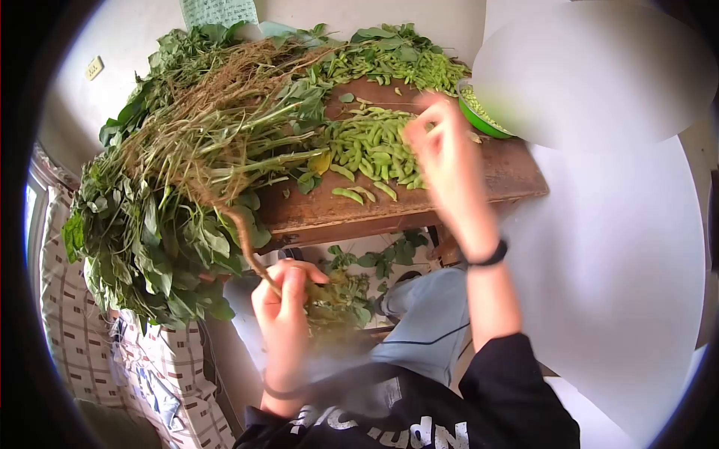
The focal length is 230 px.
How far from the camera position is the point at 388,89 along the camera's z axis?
0.522 metres

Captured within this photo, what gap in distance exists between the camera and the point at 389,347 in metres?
0.512

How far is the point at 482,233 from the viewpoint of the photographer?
23.2 cm

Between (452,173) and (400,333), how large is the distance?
47.1 cm

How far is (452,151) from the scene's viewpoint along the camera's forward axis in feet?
0.712

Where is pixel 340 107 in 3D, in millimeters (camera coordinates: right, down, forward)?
(-79, -262, 468)

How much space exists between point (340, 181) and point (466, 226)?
24.1 centimetres

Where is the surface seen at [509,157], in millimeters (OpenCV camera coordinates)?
(344, -169, 500)

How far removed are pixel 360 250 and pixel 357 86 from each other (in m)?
0.836

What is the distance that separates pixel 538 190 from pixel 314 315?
1.886 ft

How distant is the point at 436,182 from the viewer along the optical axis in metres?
0.234

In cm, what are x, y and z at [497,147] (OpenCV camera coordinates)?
(30.6, -19.0, 49.9)

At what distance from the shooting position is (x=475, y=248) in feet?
0.781

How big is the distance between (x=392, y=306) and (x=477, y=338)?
63.7cm

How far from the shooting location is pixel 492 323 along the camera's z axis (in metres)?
0.289

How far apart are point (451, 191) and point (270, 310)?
0.216 metres

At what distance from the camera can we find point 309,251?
1.129 meters

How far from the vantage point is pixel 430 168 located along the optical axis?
0.237m
